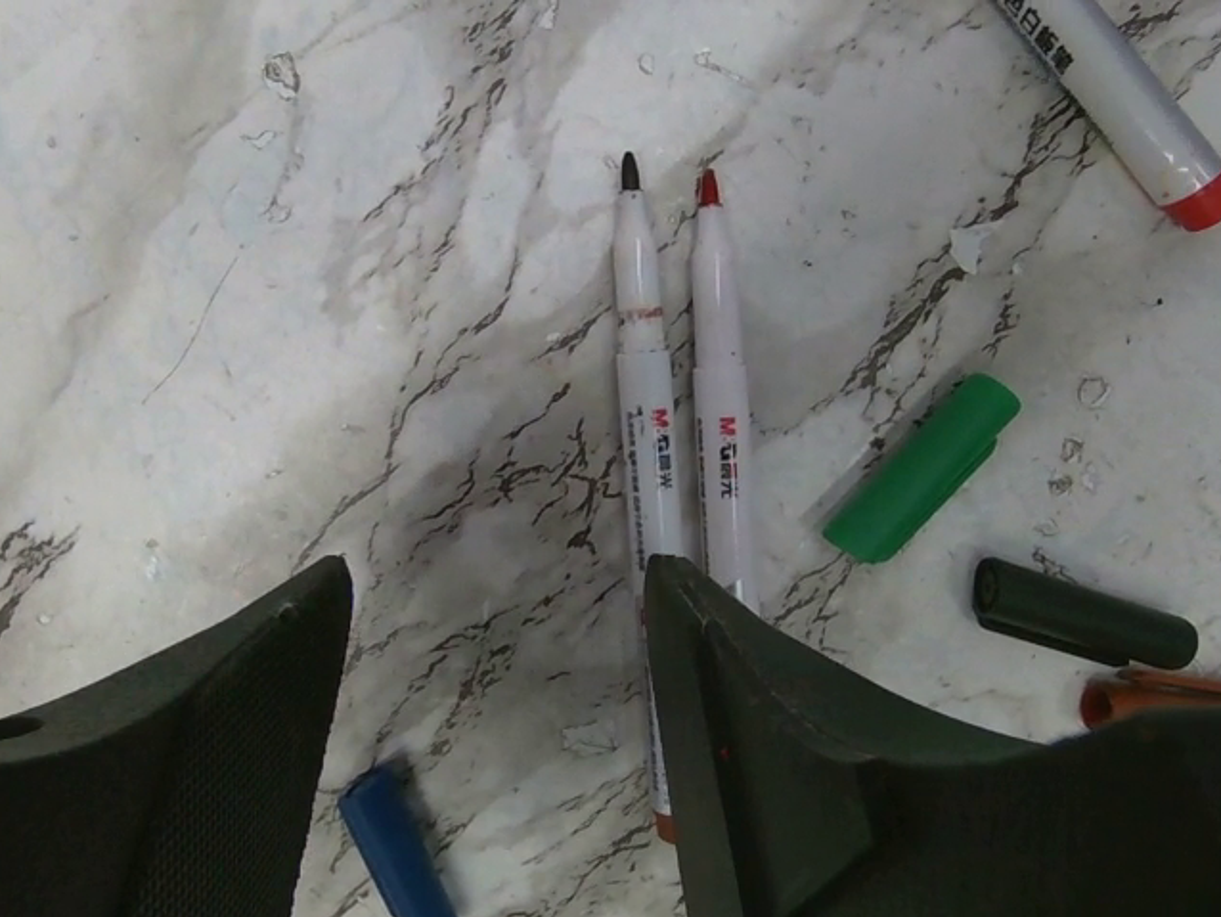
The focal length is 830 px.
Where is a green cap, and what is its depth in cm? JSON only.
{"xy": [932, 464], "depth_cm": 15.4}
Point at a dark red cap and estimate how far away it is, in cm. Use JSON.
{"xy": [1208, 205], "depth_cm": 14.5}
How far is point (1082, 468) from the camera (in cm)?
16.2
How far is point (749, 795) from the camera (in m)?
0.080
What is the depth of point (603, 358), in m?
0.162
